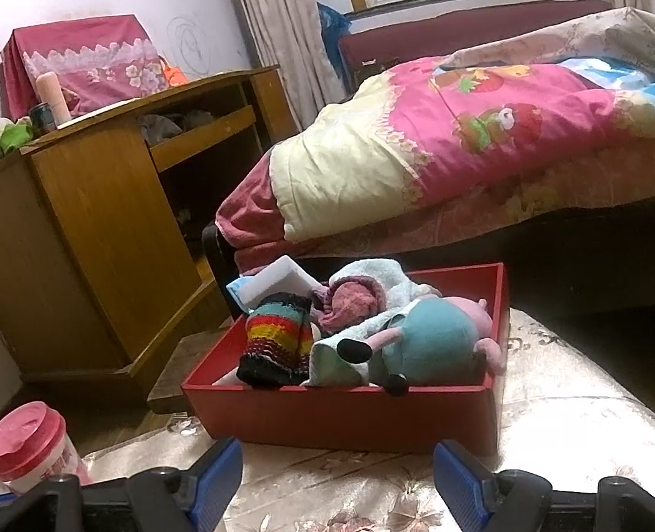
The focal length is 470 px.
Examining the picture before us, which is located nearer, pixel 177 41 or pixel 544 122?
pixel 544 122

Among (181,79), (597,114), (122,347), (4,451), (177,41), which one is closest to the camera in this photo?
(4,451)

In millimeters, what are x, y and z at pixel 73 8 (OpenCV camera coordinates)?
(-923, -995, 1349)

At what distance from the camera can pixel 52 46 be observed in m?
1.140

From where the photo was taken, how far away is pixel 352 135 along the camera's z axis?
580 mm

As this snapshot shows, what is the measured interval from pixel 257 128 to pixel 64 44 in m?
0.752

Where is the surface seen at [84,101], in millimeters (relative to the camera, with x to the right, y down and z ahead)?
(-731, -528, 1228)

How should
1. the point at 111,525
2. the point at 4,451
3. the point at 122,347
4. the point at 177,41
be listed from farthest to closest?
the point at 177,41
the point at 122,347
the point at 4,451
the point at 111,525

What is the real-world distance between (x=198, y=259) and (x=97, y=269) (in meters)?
0.501

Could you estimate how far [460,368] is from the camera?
12.19 inches

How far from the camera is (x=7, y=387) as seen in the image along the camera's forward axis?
0.977m

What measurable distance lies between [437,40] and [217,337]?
242.7cm

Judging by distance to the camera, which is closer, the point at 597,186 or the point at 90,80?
the point at 597,186

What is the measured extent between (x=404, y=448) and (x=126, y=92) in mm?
1511

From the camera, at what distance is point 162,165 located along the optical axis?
1066mm

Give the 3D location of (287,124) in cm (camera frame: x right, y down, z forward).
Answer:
(-15.9, -56.5, 179.6)

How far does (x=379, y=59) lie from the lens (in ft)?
8.281

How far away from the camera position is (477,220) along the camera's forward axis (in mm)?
542

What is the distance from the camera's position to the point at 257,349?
360 millimetres

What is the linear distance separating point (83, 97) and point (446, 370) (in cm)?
137.4

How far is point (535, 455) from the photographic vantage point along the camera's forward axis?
0.977 ft

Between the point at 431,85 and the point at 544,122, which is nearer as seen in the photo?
the point at 544,122

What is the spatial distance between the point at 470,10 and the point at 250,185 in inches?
98.17
